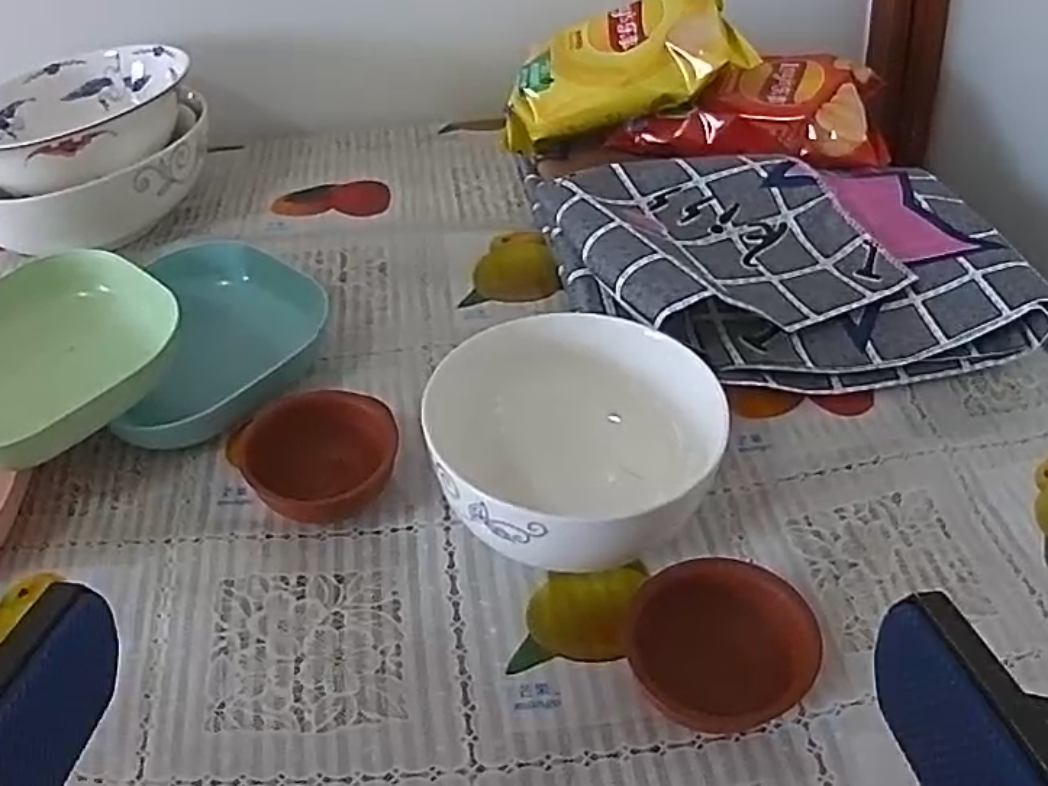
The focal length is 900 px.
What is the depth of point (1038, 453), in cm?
39.8
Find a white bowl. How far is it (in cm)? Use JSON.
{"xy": [571, 434], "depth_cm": 40.0}
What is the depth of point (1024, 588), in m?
0.335
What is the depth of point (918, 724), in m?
0.094
